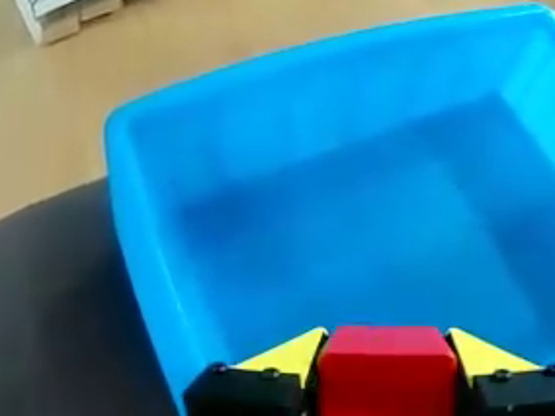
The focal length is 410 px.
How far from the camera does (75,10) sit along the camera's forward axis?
1.311 m

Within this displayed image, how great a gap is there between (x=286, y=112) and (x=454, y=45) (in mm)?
85

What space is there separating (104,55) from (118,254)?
1.285m

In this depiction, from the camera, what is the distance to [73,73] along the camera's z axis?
4.026 ft

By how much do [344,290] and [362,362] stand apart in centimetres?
9.5

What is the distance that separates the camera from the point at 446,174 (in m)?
0.201

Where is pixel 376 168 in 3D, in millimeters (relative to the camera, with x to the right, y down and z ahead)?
(49, -20, 202)

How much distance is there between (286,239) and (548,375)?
13.3cm

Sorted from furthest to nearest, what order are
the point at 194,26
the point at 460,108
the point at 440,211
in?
the point at 194,26 > the point at 460,108 > the point at 440,211

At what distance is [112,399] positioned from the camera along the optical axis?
6.64 inches

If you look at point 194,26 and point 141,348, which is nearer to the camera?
point 141,348

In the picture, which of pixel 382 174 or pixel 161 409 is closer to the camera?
pixel 161 409

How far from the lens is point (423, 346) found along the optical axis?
8.6 cm

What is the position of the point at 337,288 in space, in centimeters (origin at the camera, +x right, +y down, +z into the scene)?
(2.6, 3.6, 17.9)

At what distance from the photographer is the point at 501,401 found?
0.200ft

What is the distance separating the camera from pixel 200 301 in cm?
17.3

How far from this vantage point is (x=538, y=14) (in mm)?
162
